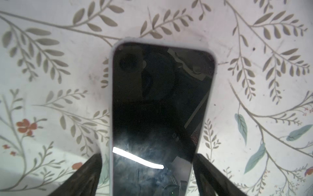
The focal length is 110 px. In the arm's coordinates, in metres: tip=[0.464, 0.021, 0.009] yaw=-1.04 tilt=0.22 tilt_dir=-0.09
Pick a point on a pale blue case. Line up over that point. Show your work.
Pale blue case: at (161, 101)
Where the gripper would land: (148, 156)
Offset right in the picture ≈ 0.009 m
Offset up in the picture ≈ 0.048 m
Picture right, in the arm's axes = (cos(yaw), sin(yaw)) = (cos(-1.04), sin(-1.04)) = (0.506, -0.862)
Picture up, in the arm's axes = (-sin(yaw), cos(yaw)) = (0.862, 0.506)
Move = offset right × picture right + offset up × picture up = 0.009 × (0.506, -0.862) + 0.048 × (0.862, 0.506) = (0.046, 0.017) m
New position = tip + move = (0.464, 0.021) + (0.046, 0.017) = (0.510, 0.038) m
Length of the move = √(0.046² + 0.017²) = 0.049 m
Lined up to begin with (within 0.02 m)? 0.049 ≥ 0.02, so no
